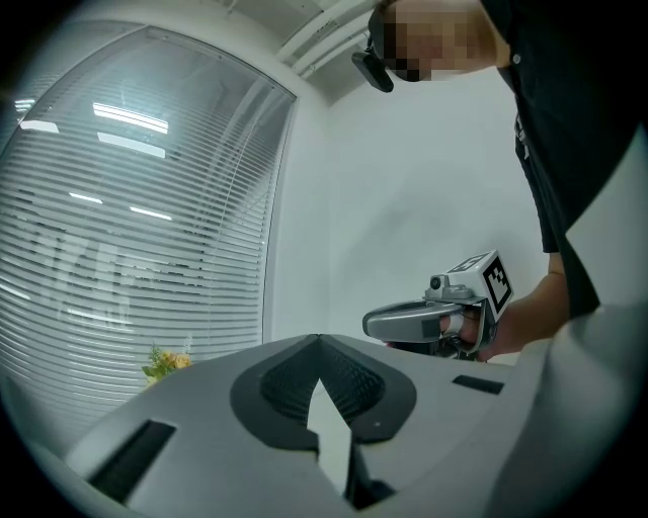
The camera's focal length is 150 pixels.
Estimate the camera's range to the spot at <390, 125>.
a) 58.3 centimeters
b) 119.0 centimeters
a) 58.3 centimeters
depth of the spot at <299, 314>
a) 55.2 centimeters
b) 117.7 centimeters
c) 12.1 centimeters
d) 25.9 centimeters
a) 55.2 centimeters
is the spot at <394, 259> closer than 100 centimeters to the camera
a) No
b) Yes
b) Yes
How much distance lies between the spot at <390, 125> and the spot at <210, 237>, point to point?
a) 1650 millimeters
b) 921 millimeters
b) 921 millimeters
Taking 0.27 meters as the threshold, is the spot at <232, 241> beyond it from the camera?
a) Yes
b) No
a) Yes
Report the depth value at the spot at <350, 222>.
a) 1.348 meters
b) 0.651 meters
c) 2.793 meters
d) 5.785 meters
b) 0.651 meters
